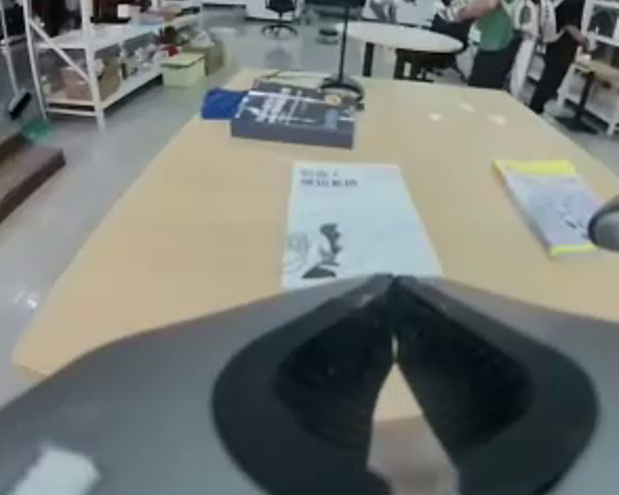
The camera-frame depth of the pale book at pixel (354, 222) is forty-six centimetres.
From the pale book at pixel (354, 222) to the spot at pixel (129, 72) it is two hundred eighty-five centimetres.
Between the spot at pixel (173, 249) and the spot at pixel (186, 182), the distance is fourteen centimetres.
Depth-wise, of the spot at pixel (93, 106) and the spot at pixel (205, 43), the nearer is the spot at pixel (93, 106).
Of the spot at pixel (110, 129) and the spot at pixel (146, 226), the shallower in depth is the spot at pixel (146, 226).
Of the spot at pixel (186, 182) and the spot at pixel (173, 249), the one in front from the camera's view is the spot at pixel (173, 249).
